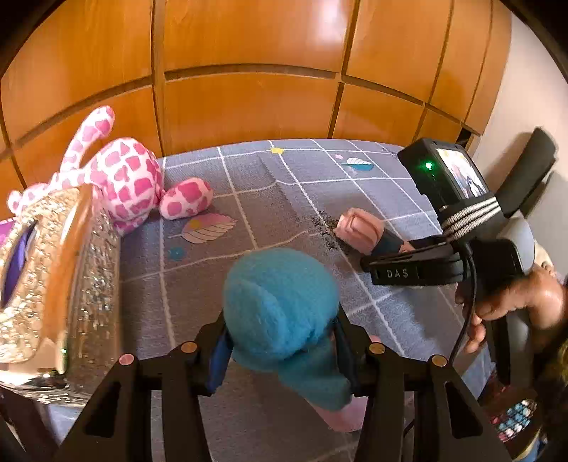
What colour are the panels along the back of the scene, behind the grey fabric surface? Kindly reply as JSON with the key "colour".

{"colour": "orange"}

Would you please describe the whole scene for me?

A black gripper is in the foreground near a soft, fuzzy item, above a grey fabric surface with pale lines. A spotted soft toy and a shiny, patterned metallic object are on the left, while a hand holds a black device on the right. Glossy panels line the back.

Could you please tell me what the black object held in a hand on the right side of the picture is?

A handheld electronic device with a screen

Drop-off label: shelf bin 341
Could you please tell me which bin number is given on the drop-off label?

Bin 341

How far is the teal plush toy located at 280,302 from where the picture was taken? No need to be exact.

about 0.09 metres

